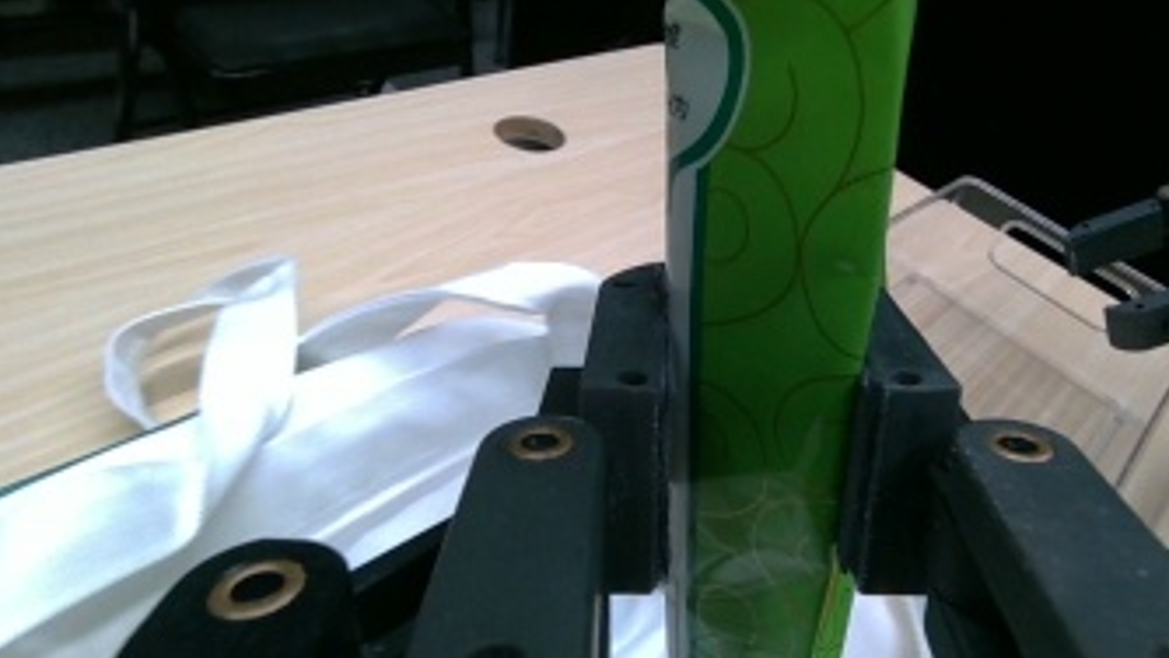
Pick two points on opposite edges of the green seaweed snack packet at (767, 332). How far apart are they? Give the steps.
Real size ~ 2.1 cm
Endpoints: (673, 332), (869, 332)
Size in pixels = 869 - 673 = 196 px
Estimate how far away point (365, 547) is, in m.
0.218
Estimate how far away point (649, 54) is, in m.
0.689
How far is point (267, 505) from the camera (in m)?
0.200
